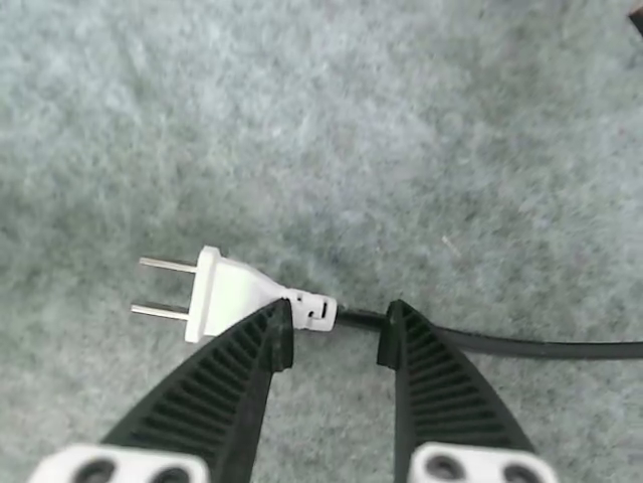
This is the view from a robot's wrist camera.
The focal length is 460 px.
[request] depth from camera for the white two-prong plug at column 226, row 298
Tell me briefly.
[reply] Roughly 11.7cm from the viewpoint.
[request] Guess how far point column 95, row 60 is from the lens. Tell me briefly.
[reply] 12.2cm, roughly.
[request] Depth reading at point column 40, row 308? Answer in a sentence.
[reply] I'd say 12.7cm.
[request] Tell me which of point column 163, row 461 and point column 460, row 253 sits nearer to the lens. Answer in a sentence.
[reply] Pretty sure it's point column 163, row 461.
[request] what depth is point column 387, row 122 at
Tell me briefly.
[reply] 12.7cm or so.
[request] Depth to point column 257, row 218, please. Tell me briefly.
[reply] Roughly 12.8cm.
[request] What depth does the camera see point column 19, row 193 at? Tell me briefly.
[reply] 12.4cm, roughly.
